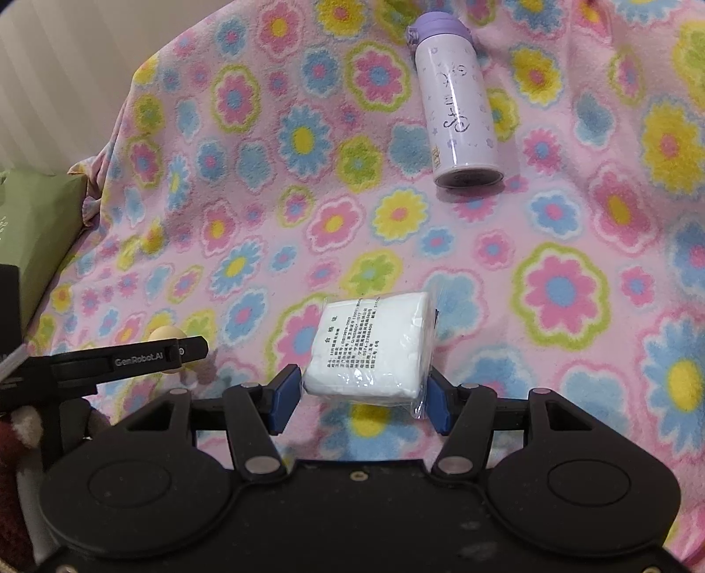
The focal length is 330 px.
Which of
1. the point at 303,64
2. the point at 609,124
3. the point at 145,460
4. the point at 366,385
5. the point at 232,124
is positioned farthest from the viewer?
the point at 232,124

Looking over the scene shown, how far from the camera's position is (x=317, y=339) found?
14.0 centimetres

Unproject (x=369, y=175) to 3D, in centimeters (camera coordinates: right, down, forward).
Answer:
(0.8, -11.9, 32.4)

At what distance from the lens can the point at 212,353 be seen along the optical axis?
0.262 m

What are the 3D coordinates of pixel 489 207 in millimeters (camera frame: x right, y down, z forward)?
(107, -70, 254)

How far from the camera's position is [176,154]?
355 millimetres

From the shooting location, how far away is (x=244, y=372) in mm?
236

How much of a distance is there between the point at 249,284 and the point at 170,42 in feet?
1.124

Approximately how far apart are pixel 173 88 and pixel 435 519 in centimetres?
46.7

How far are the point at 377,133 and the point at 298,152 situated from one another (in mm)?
88

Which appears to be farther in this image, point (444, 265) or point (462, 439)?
point (444, 265)

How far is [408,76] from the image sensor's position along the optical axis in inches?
11.20

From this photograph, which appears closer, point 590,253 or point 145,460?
point 145,460

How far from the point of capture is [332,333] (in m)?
0.139

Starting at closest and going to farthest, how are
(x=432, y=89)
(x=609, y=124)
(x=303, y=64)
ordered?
1. (x=609, y=124)
2. (x=432, y=89)
3. (x=303, y=64)

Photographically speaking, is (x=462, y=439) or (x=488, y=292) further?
(x=488, y=292)

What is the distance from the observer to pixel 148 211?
1.323 ft

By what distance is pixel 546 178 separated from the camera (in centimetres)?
24.0

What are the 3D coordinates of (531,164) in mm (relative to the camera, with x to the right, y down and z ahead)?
(153, -114, 252)

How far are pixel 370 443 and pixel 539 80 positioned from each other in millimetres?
332

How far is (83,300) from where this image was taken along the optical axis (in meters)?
0.374

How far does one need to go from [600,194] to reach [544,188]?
0.181ft

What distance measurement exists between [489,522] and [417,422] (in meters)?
0.132
